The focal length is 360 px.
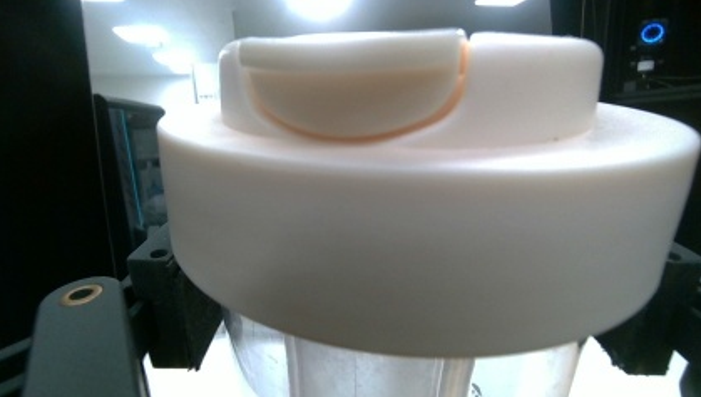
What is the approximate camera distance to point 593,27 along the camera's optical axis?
1.317 meters

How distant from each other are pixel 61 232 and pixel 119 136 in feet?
1.128

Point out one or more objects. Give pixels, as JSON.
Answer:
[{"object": "lid", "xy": [430, 225]}]

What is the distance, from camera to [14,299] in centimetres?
86.8

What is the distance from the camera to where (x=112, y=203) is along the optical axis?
1073 millimetres

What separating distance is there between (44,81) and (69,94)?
0.211 ft

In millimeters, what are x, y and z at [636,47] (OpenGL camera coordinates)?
(1027, 541, -1293)

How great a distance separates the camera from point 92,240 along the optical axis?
1.008m

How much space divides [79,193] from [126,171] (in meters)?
0.209

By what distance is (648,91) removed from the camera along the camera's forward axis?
1244 mm

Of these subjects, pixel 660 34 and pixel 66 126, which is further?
pixel 660 34

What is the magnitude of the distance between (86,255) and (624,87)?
1.859 meters

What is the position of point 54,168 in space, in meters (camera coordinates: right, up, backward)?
(-0.743, 0.075, -0.905)

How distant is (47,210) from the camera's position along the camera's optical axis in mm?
904

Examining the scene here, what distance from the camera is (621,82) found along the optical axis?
132.7 cm

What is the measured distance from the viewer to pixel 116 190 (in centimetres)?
109.0

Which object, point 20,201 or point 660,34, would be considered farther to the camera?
point 660,34
